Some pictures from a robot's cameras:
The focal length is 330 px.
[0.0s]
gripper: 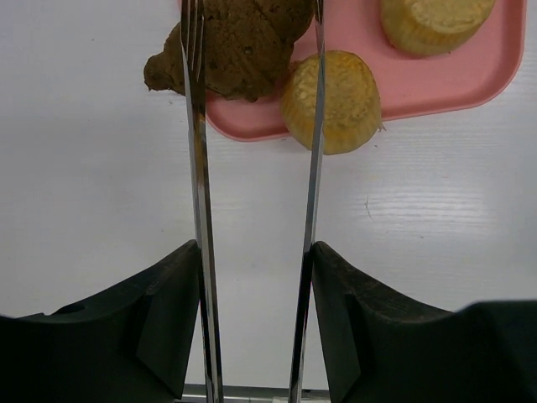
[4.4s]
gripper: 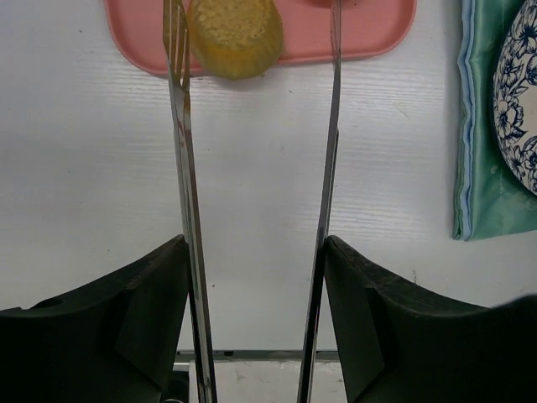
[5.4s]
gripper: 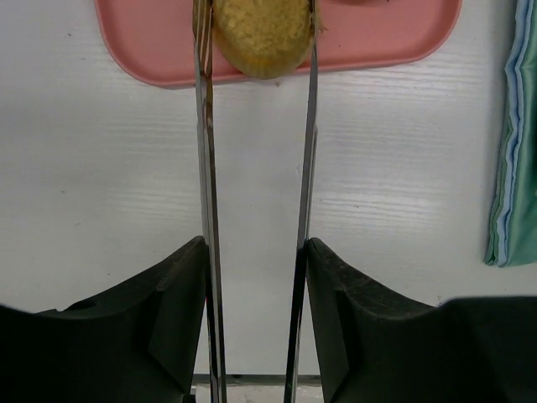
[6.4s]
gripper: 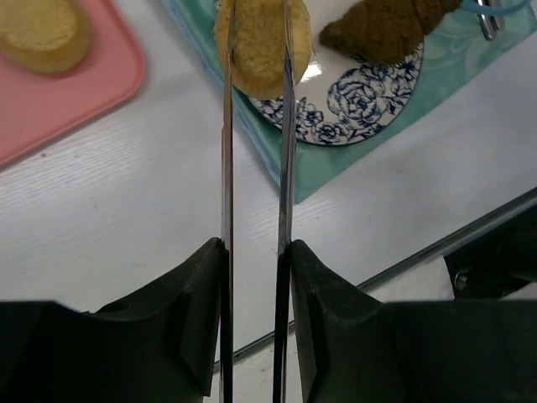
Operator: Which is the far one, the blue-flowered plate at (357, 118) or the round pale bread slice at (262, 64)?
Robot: the blue-flowered plate
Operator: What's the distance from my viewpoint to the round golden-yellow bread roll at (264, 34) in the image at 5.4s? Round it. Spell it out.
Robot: sixteen centimetres
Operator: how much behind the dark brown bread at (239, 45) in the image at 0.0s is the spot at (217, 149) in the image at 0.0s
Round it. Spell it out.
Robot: seven centimetres
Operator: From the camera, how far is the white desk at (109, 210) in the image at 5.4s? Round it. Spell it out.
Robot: twenty-four centimetres
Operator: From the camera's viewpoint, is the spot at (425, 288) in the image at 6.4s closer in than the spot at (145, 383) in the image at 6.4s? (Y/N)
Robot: N
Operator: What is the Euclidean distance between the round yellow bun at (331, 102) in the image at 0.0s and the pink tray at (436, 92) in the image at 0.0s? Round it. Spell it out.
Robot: nine centimetres
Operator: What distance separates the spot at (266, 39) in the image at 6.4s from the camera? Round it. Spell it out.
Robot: sixteen centimetres
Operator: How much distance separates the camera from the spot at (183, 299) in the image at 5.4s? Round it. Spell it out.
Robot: ten centimetres
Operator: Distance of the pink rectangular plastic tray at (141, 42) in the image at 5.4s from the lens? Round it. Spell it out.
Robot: twenty centimetres
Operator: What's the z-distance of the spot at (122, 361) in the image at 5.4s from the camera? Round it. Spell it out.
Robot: six centimetres
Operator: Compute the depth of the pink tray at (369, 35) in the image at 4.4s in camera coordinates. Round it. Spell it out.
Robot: twenty-five centimetres
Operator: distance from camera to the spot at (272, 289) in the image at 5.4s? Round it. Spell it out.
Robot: twenty-six centimetres
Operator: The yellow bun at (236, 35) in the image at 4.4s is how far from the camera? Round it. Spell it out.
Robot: nineteen centimetres
